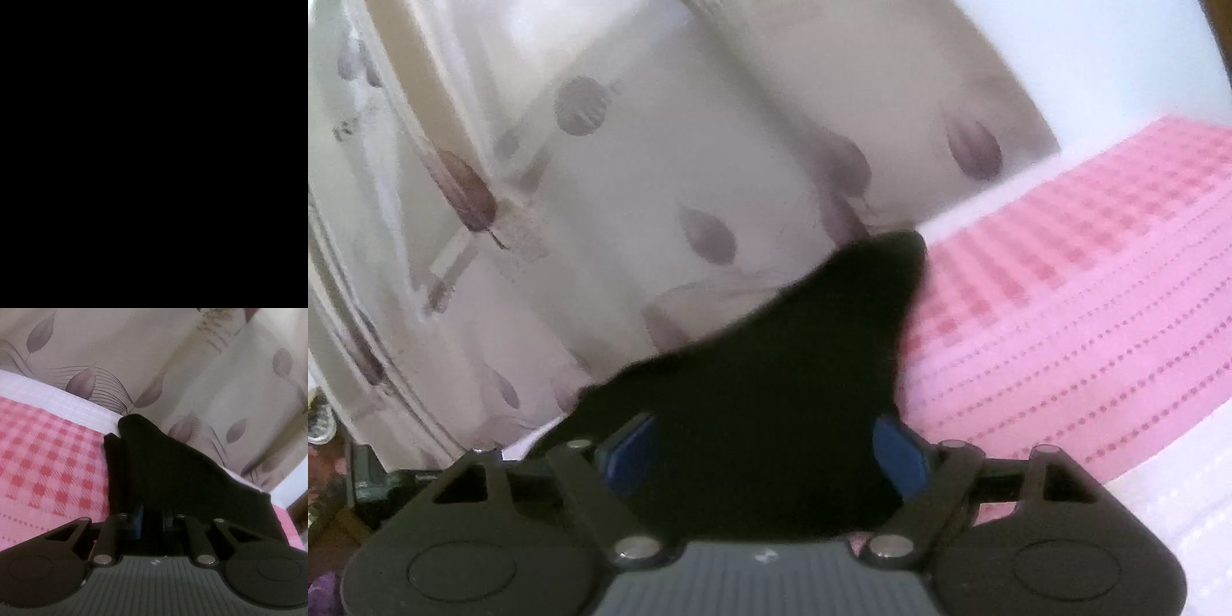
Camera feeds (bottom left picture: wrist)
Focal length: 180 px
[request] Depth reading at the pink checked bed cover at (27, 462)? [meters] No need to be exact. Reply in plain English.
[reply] In camera coordinates, the pink checked bed cover at (27, 462) has a depth of 0.16 meters.
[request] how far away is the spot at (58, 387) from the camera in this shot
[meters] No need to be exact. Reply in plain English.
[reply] Along the camera's viewing axis, the spot at (58, 387) is 0.30 meters out.
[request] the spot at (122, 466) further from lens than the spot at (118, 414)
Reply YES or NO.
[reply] NO
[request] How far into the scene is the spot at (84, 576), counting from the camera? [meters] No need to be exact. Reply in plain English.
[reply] The camera depth at the spot at (84, 576) is 0.05 meters.
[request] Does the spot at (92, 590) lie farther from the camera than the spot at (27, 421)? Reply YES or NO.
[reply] NO
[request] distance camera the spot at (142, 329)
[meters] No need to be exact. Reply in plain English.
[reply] Along the camera's viewing axis, the spot at (142, 329) is 0.25 meters out.
